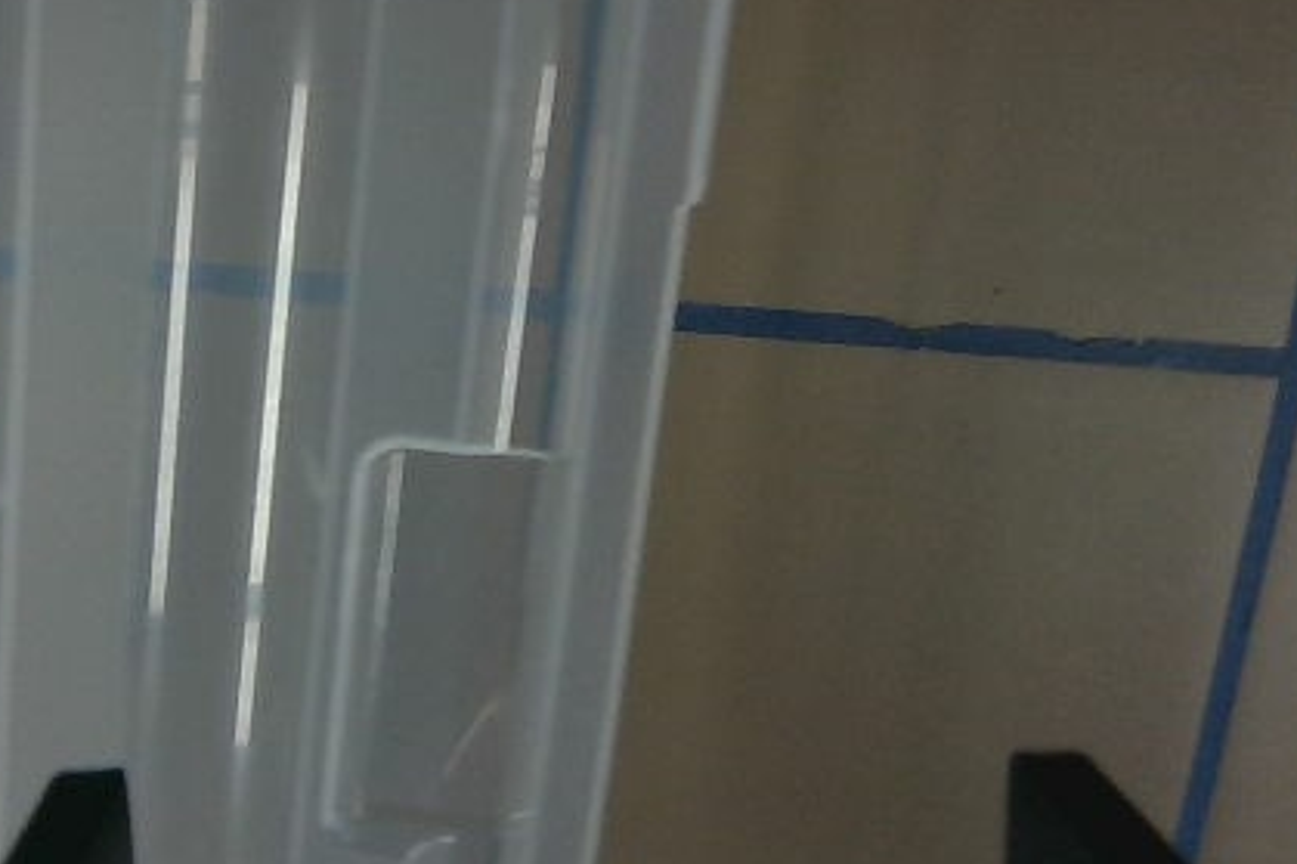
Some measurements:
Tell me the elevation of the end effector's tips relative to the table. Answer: 30.0 centimeters
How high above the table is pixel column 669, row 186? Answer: 19.2 centimeters
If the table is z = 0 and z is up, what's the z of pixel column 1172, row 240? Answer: 0.0 centimeters
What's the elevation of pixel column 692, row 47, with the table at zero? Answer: 19.6 centimeters
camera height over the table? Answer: 44.3 centimeters
